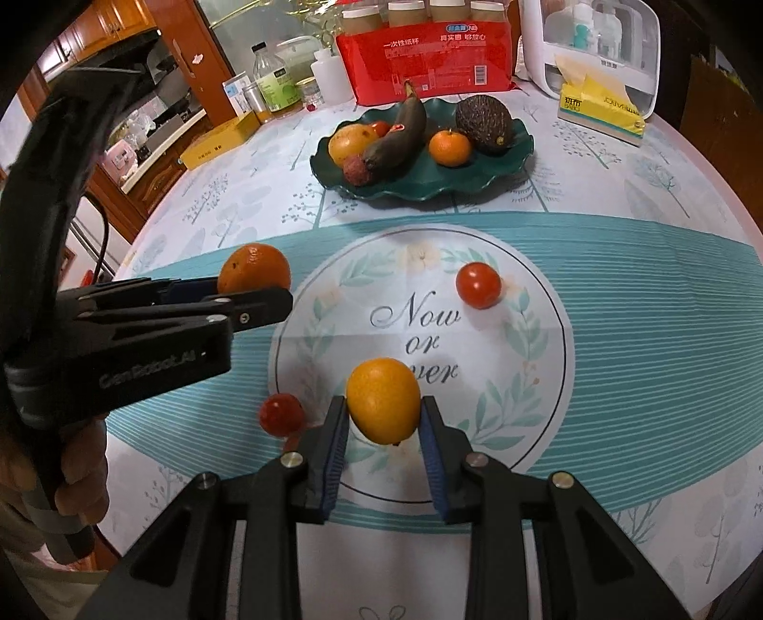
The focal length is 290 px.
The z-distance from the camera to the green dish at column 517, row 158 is 22 cm.
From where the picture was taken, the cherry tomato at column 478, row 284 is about 17 cm away.
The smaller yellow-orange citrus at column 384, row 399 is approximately 3 cm in width.
